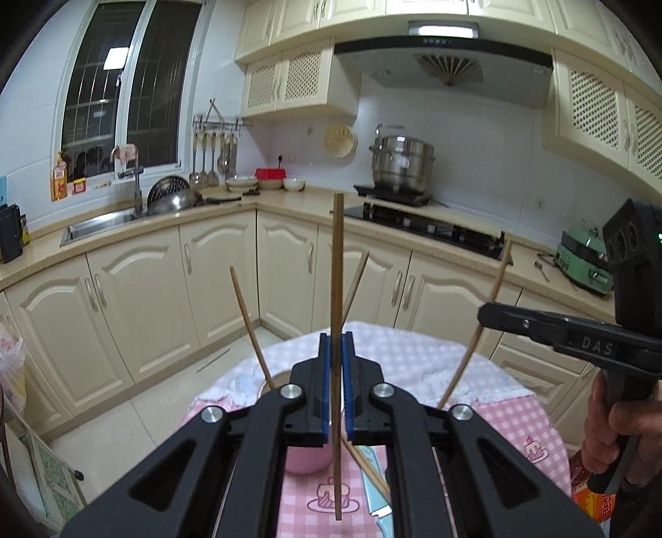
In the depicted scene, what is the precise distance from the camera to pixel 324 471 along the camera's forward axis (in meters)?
0.234

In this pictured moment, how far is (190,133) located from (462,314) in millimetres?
1775

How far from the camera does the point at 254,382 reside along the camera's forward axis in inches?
13.58

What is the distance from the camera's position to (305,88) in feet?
3.695

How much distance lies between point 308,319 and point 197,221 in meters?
0.719

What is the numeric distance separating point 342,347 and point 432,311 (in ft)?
2.760

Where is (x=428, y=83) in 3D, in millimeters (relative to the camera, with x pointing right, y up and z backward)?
(501, 1024, -993)

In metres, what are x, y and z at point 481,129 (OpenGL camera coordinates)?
(0.761, 0.759, -0.983)

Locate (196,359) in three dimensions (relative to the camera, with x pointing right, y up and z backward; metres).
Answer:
(-0.745, -0.450, -1.195)

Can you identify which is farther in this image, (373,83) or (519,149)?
(373,83)

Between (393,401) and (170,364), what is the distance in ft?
4.423

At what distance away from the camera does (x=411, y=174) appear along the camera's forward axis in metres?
0.981

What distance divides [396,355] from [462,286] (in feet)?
1.588

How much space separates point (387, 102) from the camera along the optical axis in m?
1.205

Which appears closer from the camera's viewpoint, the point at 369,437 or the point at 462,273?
the point at 369,437

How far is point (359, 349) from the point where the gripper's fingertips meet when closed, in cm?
32.8

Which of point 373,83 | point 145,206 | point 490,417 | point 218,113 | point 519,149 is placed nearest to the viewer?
point 490,417

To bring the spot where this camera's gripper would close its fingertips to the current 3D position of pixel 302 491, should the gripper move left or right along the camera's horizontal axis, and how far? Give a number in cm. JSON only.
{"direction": "left", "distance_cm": 3.4}

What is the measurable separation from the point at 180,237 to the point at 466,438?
113.8cm

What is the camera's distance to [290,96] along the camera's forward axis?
119.6 cm

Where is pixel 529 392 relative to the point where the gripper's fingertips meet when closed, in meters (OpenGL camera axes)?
(0.362, -0.177, -0.200)

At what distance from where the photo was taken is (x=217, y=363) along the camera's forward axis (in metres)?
1.234

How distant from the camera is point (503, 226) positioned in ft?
3.587

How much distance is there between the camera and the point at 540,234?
975 millimetres

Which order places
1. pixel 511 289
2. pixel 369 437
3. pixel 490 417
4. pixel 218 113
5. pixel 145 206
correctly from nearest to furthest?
1. pixel 369 437
2. pixel 490 417
3. pixel 511 289
4. pixel 145 206
5. pixel 218 113

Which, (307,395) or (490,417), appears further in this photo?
(490,417)

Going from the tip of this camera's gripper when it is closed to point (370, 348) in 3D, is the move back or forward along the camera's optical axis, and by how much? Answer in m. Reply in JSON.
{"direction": "forward", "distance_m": 0.314}
